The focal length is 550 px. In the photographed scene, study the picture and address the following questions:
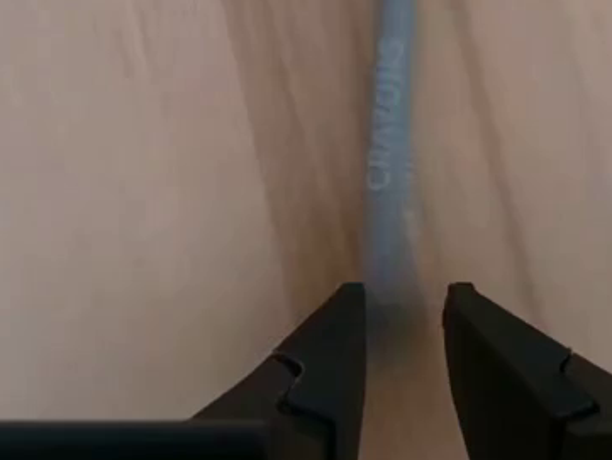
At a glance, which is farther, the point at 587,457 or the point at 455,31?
the point at 455,31

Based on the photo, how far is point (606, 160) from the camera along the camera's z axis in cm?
11.6

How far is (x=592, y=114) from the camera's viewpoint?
0.380 ft

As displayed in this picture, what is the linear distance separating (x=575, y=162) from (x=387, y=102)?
0.143 feet

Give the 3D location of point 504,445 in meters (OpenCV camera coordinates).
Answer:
(0.028, 0.030, 0.075)

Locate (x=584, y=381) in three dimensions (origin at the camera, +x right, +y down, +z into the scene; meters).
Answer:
(0.034, 0.018, 0.064)

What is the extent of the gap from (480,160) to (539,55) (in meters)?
0.027

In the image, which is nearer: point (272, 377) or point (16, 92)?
point (272, 377)

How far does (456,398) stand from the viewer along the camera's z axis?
3.74 inches

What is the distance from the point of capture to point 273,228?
0.120m

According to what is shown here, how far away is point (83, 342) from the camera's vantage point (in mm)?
123

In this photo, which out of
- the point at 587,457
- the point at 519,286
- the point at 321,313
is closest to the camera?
the point at 587,457

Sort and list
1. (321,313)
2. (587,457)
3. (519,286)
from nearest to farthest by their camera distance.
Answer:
(587,457), (321,313), (519,286)

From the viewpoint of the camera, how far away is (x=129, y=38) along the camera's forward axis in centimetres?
12.4

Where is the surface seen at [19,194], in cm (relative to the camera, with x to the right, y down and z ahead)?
(-6.1, -0.8, 12.5)

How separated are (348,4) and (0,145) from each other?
82 mm

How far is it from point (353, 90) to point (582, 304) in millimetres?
69

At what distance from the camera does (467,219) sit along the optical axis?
0.386ft

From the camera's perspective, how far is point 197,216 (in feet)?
0.399

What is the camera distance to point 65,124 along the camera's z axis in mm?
124

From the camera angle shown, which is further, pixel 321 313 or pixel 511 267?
pixel 511 267

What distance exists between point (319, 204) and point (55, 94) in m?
0.063
